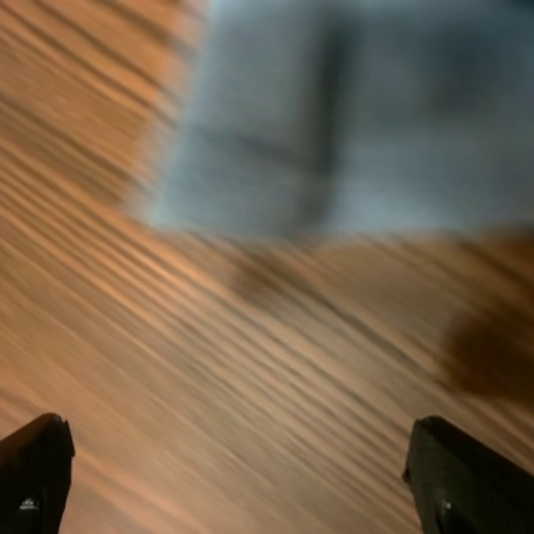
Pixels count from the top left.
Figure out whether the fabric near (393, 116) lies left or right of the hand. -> Right
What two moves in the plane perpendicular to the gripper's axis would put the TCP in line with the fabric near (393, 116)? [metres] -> Right 0.03 m and up 0.06 m
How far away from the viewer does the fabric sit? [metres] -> 0.09 m
